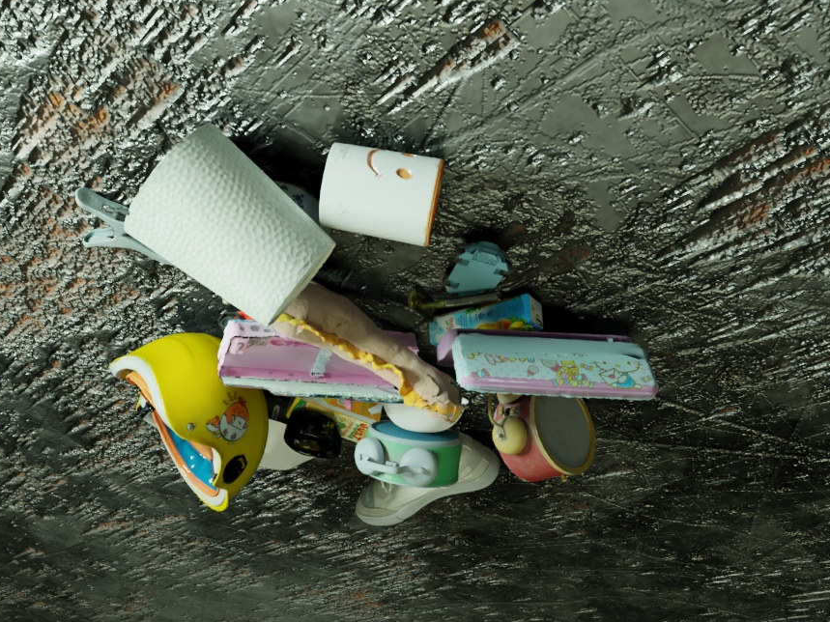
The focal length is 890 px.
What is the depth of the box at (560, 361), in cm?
94.8
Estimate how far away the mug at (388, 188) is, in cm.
83.6
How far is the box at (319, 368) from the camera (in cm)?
102.7
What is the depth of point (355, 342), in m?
0.915
